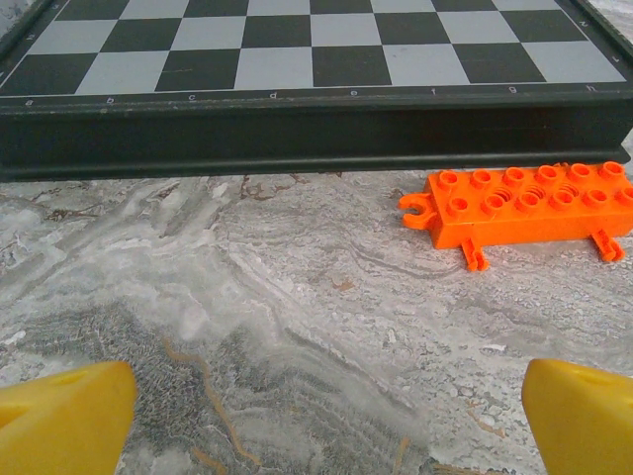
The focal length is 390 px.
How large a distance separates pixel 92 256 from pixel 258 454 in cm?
12.1

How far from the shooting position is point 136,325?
16.3 centimetres

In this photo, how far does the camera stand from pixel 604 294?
0.557 feet

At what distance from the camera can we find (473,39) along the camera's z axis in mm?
223

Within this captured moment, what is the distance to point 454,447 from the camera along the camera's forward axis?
135mm

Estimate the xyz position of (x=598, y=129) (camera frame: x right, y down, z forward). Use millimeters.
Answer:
(147, -58, 203)

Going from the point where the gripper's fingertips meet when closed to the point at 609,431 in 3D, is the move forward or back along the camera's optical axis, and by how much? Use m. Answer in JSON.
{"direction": "back", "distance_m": 0.027}

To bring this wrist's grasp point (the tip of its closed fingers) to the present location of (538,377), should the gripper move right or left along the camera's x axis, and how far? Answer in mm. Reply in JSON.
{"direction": "right", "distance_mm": 48}

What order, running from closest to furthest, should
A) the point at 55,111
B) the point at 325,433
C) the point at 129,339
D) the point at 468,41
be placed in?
1. the point at 325,433
2. the point at 129,339
3. the point at 55,111
4. the point at 468,41

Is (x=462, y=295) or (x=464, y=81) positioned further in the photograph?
(x=464, y=81)

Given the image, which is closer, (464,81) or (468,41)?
(464,81)

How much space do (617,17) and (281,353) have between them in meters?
0.389

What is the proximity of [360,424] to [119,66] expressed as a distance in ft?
0.702

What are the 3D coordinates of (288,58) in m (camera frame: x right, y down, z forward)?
(-0.018, -0.098, 0.211)

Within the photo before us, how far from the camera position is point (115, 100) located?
0.190m

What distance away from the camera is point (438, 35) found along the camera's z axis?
226 millimetres

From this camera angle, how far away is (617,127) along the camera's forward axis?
202 mm

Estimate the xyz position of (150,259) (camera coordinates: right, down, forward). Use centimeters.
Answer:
(-8.1, 1.0, 18.3)

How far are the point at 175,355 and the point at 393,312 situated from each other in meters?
0.091

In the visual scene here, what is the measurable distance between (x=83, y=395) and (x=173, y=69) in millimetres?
181

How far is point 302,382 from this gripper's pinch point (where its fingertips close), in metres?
0.060

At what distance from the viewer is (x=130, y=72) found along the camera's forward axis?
0.204 metres

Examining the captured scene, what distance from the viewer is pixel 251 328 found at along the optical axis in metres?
0.162

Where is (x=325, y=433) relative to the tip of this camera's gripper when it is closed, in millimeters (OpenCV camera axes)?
(0, 35, 45)

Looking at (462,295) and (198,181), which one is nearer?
(462,295)

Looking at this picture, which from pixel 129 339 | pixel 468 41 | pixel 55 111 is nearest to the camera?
pixel 129 339

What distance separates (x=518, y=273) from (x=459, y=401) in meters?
0.068
